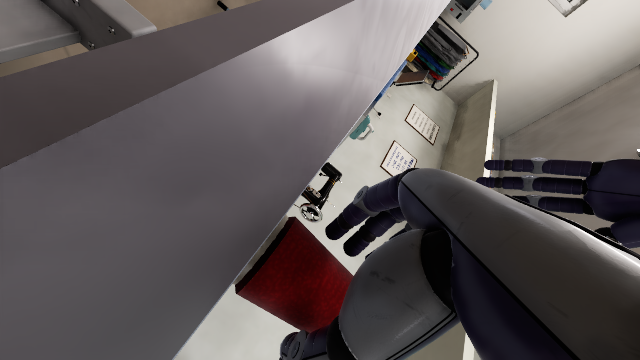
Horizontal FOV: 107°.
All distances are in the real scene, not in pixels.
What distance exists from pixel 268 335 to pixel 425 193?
176.4 cm

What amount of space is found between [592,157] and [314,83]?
3.896 metres

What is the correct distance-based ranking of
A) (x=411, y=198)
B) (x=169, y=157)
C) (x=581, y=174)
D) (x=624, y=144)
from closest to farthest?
(x=169, y=157) < (x=411, y=198) < (x=581, y=174) < (x=624, y=144)

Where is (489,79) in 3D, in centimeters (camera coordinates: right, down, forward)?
(264.1, -156.6, 374.2)

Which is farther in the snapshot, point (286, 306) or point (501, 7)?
point (501, 7)

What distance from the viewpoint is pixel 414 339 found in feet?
0.245

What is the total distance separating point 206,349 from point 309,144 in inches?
68.06

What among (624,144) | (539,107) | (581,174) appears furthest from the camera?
(539,107)

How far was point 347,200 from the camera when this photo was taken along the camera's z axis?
2.252 metres

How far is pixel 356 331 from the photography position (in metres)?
0.084

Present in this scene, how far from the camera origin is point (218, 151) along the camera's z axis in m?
0.045

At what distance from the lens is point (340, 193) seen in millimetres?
2252

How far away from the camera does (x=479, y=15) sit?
3.324 meters

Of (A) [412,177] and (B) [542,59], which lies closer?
(A) [412,177]

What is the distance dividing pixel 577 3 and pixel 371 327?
4.721m

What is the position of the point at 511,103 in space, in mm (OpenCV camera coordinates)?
(3036, -1213, 3806)

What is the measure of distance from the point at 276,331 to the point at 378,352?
1.756 m

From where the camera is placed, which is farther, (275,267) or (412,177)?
(275,267)

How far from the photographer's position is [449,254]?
7.1 cm

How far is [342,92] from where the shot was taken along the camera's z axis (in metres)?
0.092

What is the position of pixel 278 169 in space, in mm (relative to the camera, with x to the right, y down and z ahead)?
(-12, -3, 69)

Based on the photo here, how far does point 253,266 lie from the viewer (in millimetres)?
146

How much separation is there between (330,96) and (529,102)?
496.6 cm
